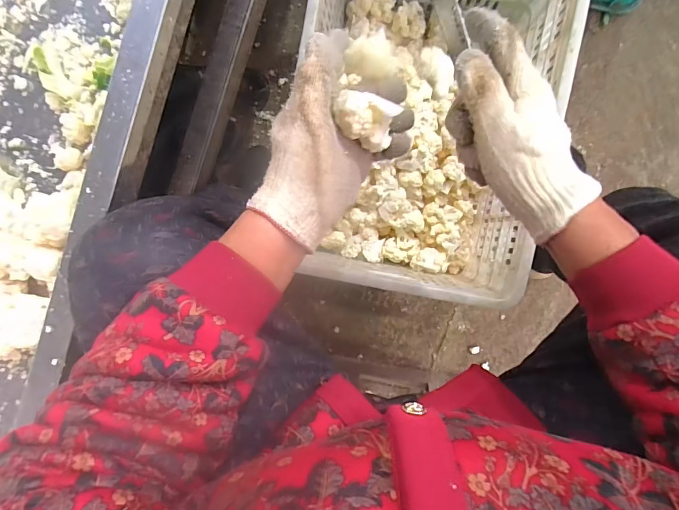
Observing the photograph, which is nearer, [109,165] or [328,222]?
[328,222]

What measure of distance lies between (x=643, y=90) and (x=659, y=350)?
732mm

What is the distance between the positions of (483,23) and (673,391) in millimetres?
290

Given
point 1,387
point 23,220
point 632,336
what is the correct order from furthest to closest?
point 1,387 → point 23,220 → point 632,336

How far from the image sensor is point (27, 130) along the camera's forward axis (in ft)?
1.444

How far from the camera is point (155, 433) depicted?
0.248 metres

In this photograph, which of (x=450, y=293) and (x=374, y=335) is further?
(x=374, y=335)

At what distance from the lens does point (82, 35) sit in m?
0.427

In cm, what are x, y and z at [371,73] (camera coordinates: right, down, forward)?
(2.8, -15.8, 33.7)

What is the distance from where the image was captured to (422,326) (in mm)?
799

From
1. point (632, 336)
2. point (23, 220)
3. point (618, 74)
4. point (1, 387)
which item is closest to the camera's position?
point (632, 336)

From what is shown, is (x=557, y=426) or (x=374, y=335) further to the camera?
(x=374, y=335)

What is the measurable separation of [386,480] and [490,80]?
263 millimetres

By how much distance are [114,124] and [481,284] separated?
1.792 feet

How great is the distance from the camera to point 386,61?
32.9cm

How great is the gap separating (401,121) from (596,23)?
2.195 ft

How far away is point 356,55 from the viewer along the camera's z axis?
0.336 m

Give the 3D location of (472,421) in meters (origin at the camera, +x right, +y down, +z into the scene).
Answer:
(0.075, 0.094, 0.219)

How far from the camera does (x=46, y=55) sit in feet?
1.395

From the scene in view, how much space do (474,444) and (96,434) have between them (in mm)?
222

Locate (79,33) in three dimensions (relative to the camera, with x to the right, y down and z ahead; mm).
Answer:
(-287, -244, 428)

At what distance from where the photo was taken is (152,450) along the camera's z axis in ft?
0.809

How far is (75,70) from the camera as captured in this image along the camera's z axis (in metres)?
0.422
